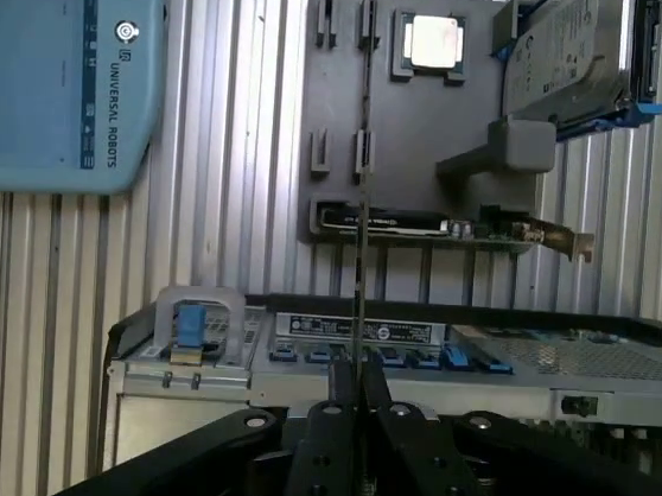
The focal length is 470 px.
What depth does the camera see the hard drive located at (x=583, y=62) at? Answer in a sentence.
Looking through the camera, the hard drive located at (x=583, y=62) is about 11.6 inches away.
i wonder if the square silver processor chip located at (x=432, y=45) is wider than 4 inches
No
